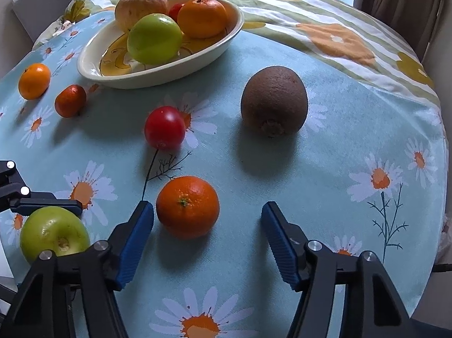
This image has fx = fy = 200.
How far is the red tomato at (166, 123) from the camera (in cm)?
14.7
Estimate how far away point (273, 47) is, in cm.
20.2
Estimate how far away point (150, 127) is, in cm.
13.7
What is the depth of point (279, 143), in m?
0.14
